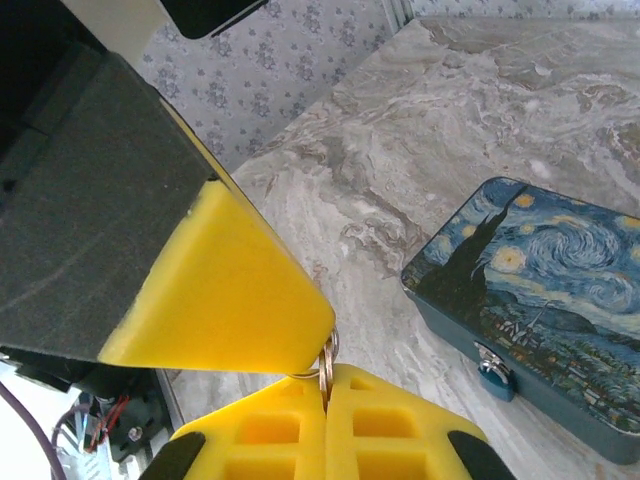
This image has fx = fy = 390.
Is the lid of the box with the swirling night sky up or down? Down, it's shut
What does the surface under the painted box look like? A marble-patterned tabletop
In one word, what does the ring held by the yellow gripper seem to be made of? Metal
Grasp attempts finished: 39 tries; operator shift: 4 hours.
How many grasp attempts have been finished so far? 39 tries have been finished so far.
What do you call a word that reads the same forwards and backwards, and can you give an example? It's called a palindrome, and "level" is one example.
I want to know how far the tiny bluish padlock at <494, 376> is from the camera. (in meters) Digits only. 0.275
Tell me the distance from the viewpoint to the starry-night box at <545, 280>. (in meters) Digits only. 0.256
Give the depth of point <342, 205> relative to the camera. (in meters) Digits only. 0.508
